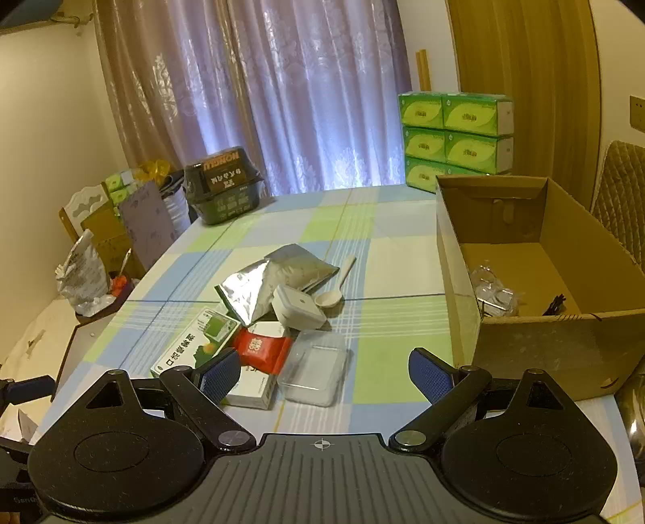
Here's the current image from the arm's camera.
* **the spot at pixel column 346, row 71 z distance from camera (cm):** 126
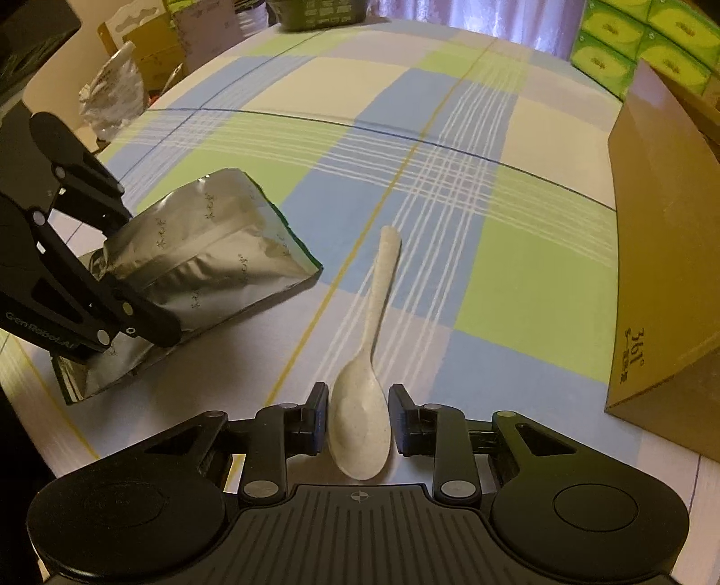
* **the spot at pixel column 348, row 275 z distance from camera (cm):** 21
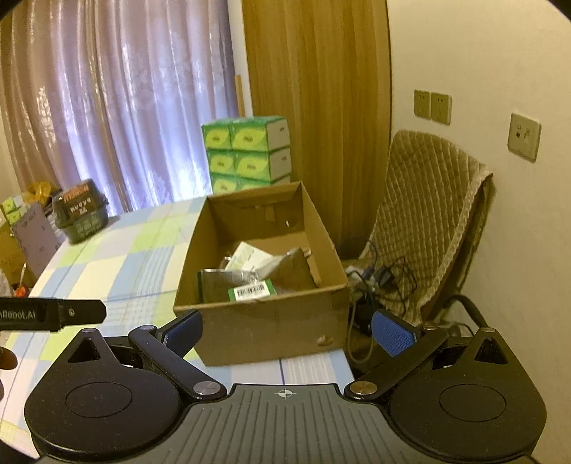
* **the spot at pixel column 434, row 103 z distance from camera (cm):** 62
